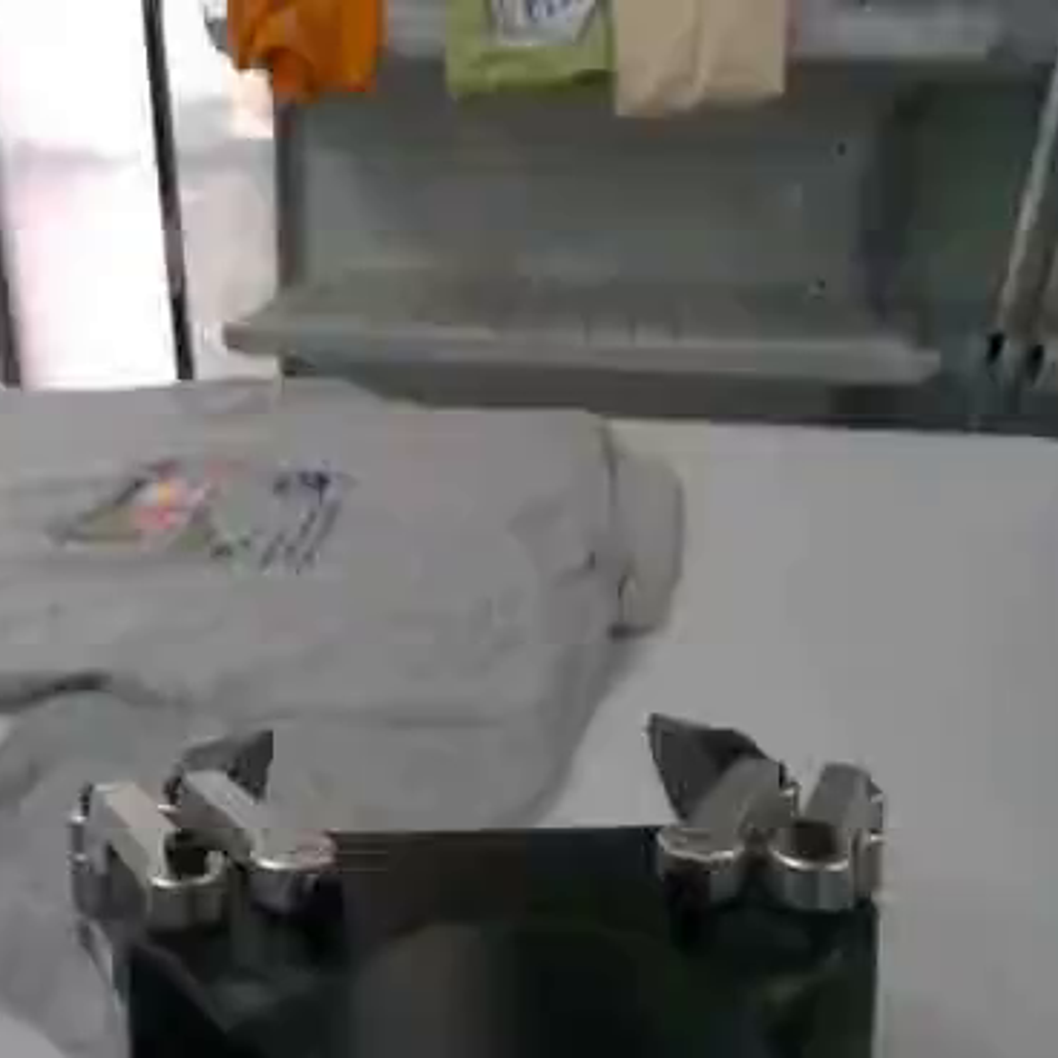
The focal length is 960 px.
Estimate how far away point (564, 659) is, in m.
0.39
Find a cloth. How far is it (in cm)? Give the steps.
Position in the image: (700, 50)
Edge pixels: (616, 57), (786, 57)
Size in the image = 786 - 616 = 170 px
Actual size ≈ 18.6 cm
Distance from the camera = focal length · actual size / size in the image = 960 · 18.6 / 170 = 105.0 cm
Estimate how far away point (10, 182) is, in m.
1.83
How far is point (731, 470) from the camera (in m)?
0.60
